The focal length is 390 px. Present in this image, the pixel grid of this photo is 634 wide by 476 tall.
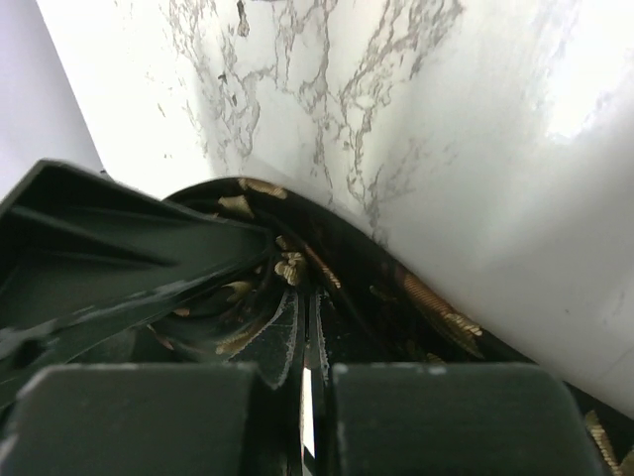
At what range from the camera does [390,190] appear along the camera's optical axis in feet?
0.335

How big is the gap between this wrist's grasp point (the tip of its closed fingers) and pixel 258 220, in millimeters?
35

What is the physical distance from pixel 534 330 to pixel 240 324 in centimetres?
9.7

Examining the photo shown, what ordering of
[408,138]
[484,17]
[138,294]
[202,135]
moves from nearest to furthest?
[484,17] < [408,138] < [138,294] < [202,135]

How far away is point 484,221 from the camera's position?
0.083 m

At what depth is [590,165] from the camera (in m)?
0.062

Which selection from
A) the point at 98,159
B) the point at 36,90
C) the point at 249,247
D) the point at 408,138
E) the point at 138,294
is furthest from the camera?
the point at 98,159

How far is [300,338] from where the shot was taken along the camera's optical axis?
0.096 meters

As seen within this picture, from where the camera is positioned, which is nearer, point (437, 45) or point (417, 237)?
point (437, 45)

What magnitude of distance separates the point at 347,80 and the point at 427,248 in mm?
47

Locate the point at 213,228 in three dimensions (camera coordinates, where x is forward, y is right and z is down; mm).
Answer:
(142, -37, -4)

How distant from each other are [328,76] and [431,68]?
0.109ft

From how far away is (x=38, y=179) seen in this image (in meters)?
0.121

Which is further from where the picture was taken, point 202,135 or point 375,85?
point 202,135

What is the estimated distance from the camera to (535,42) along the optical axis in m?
0.061

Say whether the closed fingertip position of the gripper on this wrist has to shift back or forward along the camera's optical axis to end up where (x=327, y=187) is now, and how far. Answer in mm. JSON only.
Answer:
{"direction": "back", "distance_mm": 24}

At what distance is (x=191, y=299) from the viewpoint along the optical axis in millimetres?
137

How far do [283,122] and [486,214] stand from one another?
7.5cm

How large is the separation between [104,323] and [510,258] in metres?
0.106

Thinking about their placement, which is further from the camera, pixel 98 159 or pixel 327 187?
pixel 98 159

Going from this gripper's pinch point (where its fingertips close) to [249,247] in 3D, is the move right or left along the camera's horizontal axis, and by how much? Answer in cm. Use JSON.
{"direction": "left", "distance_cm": 2.2}

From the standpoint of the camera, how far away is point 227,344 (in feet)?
0.483

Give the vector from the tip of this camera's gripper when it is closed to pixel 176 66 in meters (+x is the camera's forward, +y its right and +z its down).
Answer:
(0.035, -0.064, -0.103)

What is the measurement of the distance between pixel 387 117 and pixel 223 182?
0.280 feet

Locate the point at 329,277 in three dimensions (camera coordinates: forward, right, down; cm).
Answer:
(13.1, 0.5, 1.3)

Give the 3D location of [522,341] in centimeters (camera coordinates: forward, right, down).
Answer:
(8.8, 4.8, 2.4)

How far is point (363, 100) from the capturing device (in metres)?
0.097
